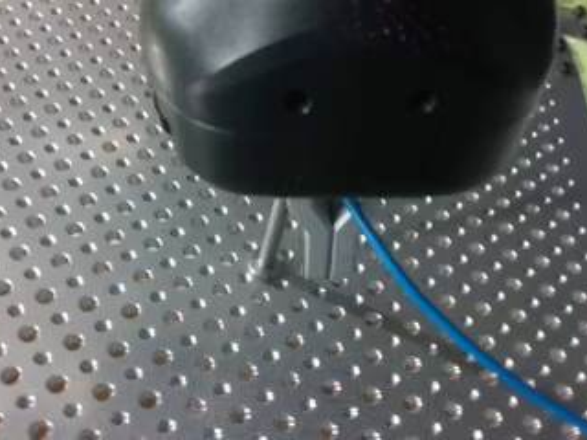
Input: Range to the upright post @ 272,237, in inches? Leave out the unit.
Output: 10.6
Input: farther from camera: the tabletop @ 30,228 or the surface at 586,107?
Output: surface at 586,107
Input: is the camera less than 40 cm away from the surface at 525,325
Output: Yes.
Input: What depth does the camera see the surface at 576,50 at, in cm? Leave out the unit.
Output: 46.8
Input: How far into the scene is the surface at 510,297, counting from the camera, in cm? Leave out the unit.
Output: 31.2
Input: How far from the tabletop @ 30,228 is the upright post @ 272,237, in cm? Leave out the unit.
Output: 12.4
